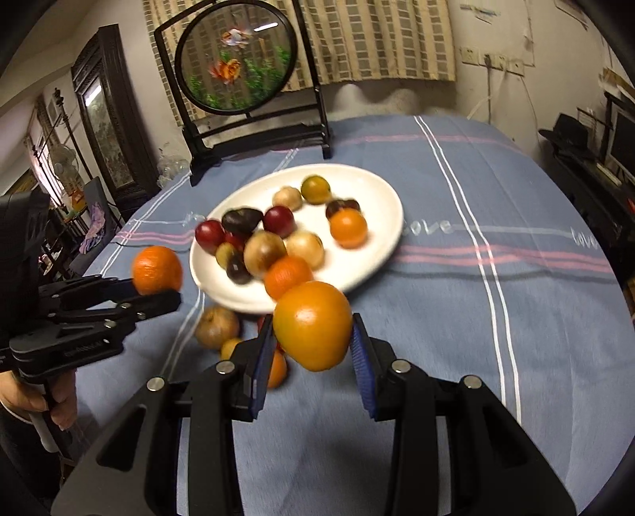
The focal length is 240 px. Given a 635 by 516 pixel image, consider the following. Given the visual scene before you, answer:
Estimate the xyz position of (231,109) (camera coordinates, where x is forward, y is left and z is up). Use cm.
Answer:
(46.9, 19.4, 35.0)

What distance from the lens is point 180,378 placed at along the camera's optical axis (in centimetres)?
19.1

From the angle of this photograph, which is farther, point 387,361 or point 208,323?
point 208,323

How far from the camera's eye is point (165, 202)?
1.600 feet

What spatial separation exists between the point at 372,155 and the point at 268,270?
309 mm

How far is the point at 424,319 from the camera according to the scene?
18.4 centimetres

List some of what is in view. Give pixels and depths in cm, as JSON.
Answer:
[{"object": "plate", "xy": [381, 190], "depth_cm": 28.4}, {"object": "smooth orange-yellow fruit", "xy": [313, 324], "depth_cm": 9.7}]

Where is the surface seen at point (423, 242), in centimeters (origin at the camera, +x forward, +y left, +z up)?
(24.1, -11.6, 1.8)

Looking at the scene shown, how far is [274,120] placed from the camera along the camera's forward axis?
107.6 cm

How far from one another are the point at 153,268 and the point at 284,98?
1.100 meters

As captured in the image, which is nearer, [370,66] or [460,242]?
[460,242]

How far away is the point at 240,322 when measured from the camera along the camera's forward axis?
0.224 metres

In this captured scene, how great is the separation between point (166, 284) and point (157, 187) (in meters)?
1.602

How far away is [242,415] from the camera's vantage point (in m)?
0.061

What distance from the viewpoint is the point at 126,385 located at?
0.185 meters

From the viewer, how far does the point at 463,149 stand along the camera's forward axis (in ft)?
1.178

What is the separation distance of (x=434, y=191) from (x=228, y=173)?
16.24 inches

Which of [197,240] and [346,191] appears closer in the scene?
[197,240]
